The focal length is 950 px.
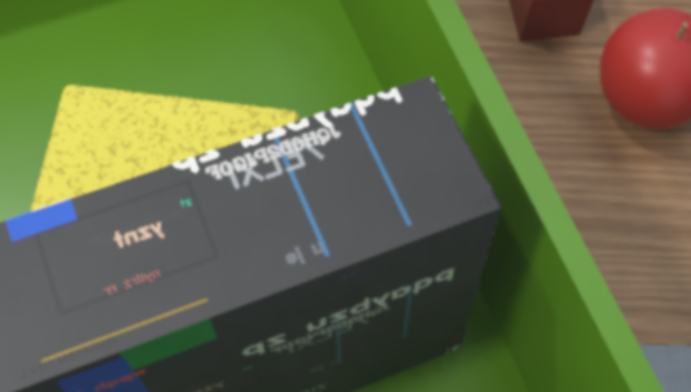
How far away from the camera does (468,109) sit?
382mm

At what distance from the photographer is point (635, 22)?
0.469 metres

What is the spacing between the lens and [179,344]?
0.307 metres

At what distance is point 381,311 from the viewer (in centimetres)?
35.6

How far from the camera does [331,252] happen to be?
309 millimetres

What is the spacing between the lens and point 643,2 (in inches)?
21.03

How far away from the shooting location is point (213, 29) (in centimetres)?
51.9

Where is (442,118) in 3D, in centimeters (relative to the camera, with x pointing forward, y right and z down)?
(33.3, 3.4, -2.7)

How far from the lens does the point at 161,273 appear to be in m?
0.306

